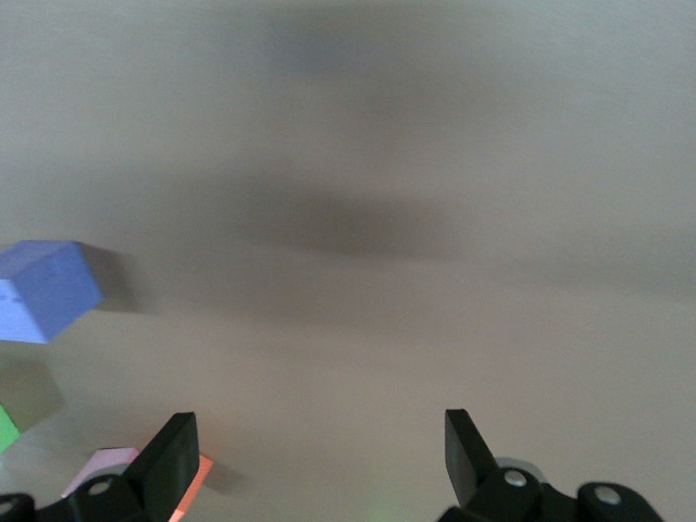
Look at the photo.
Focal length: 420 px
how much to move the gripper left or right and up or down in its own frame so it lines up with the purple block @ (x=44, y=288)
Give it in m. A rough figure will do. Left: 0.23 m / up: 0.02 m
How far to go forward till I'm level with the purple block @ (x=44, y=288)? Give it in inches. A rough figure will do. 7 in
